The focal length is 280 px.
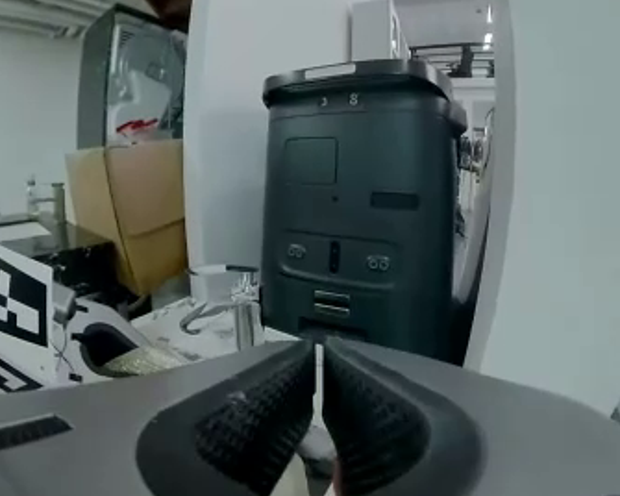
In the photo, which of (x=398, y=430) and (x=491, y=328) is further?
(x=491, y=328)

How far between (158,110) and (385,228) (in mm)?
1550

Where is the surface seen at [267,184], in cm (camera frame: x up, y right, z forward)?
(19.1, -13.0, 82.3)

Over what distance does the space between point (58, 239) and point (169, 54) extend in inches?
53.40

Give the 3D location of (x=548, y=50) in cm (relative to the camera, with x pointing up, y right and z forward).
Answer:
(19.8, 25.8, 19.3)

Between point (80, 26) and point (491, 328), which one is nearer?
point (491, 328)

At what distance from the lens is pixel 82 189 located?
0.81 m

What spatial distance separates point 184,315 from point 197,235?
408mm

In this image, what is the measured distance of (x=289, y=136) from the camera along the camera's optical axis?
0.73m

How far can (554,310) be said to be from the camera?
264 millimetres

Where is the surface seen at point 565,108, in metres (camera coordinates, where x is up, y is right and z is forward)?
(0.135, 0.270, 0.205)

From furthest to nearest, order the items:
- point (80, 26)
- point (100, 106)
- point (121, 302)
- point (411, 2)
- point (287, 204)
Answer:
point (411, 2) > point (80, 26) > point (100, 106) > point (121, 302) > point (287, 204)

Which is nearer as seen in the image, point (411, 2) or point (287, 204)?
point (287, 204)

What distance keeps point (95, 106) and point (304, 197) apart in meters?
1.46

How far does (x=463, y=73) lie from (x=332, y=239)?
218.22 inches

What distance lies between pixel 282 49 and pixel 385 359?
4.162 ft

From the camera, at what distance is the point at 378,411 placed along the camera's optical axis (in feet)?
0.26

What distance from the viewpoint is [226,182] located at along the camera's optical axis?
2.994 feet

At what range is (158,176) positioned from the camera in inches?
31.36

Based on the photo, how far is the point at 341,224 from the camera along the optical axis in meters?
0.72

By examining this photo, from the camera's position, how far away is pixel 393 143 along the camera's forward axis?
0.61m

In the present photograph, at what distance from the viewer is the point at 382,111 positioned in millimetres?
604

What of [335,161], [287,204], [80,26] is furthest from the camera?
[80,26]
